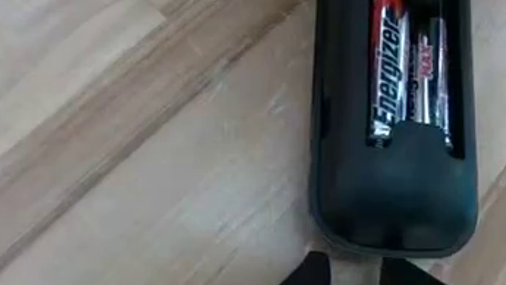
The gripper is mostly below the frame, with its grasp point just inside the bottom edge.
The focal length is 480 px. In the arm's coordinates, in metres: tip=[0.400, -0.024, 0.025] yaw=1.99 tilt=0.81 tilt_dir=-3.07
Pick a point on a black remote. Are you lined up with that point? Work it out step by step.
Black remote: at (393, 147)
Where the gripper would land if lowered straight down: (355, 280)
Offset right in the picture: about 0.002 m
Offset up in the picture: about 0.025 m
Picture right, in the arm's axes = (cos(yaw), sin(yaw)) = (cos(1.99), sin(1.99)) = (-0.407, 0.913)
Picture up, in the arm's axes = (-sin(yaw), cos(yaw)) = (-0.913, -0.407)
Move = offset right * picture right + offset up * picture up = 0.002 * (-0.407, 0.913) + 0.025 * (-0.913, -0.407) = (-0.024, -0.008) m
Goal = tip + move = (0.400, -0.024) + (-0.024, -0.008) = (0.376, -0.032) m
Length of the move = sqrt((-0.024)^2 + (-0.008)^2) = 0.025 m
Lined up (within 0.02 m)? 0.025 >= 0.02, so no
